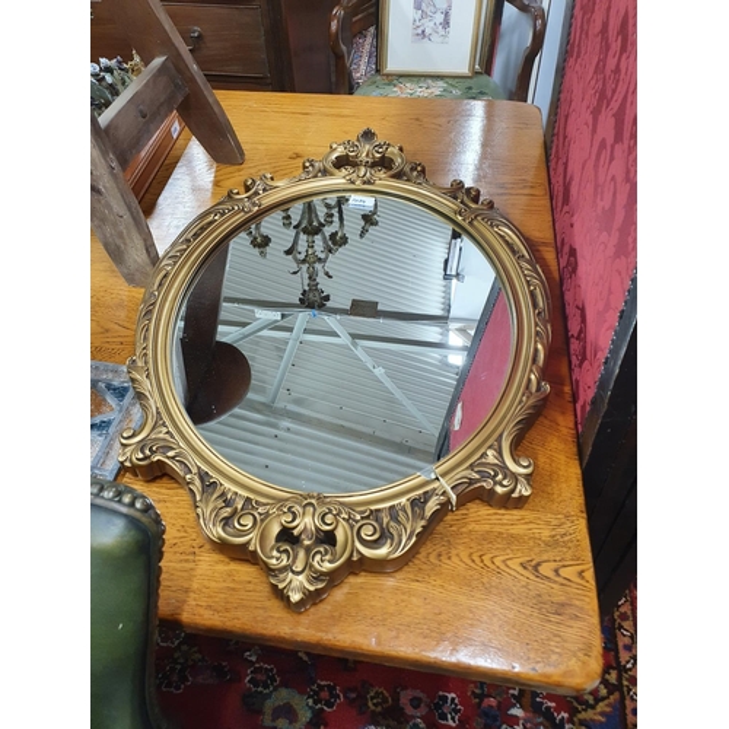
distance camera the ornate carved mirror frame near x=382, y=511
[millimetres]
1028 millimetres
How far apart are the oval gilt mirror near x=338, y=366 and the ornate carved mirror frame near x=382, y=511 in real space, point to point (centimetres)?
27.4 centimetres
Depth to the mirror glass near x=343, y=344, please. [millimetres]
1256 millimetres
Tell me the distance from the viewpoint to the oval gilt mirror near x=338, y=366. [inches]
48.4 inches
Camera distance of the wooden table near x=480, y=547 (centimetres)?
104.2 centimetres
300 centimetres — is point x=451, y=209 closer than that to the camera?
yes
